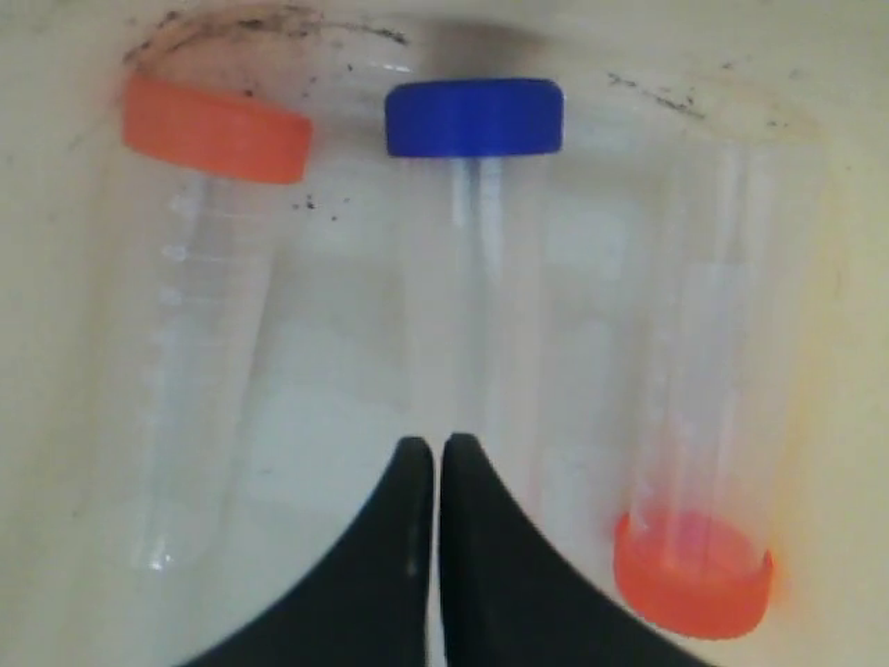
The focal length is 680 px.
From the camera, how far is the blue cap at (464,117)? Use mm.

Approx. 127 millimeters

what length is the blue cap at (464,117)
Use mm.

Approx. 35 millimeters

